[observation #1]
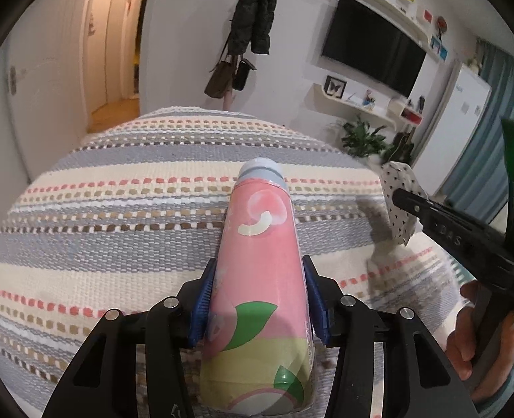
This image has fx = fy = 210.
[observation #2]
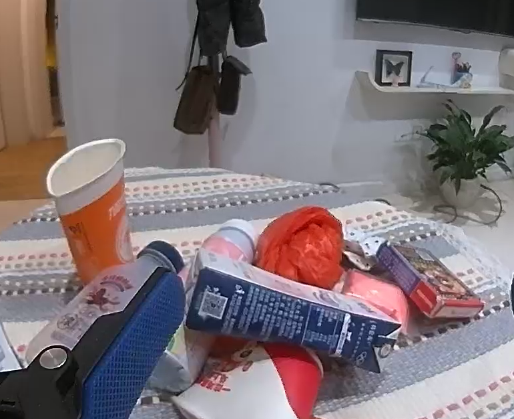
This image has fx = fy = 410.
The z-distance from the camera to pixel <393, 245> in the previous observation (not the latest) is 8 in.
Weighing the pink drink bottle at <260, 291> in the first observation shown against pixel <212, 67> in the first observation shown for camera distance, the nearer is the pink drink bottle at <260, 291> in the first observation shown.
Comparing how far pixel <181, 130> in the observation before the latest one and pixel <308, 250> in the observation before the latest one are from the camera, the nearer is pixel <308, 250> in the observation before the latest one.
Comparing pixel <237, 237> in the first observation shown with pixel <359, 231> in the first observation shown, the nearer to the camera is pixel <237, 237> in the first observation shown.
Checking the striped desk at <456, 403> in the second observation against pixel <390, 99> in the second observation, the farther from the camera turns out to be pixel <390, 99> in the second observation.
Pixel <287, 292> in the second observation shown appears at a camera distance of 9 in.
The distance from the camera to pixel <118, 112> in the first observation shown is 75 in.
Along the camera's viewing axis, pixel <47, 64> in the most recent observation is 121 in out.
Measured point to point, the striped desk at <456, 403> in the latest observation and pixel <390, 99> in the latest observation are 74 in apart.
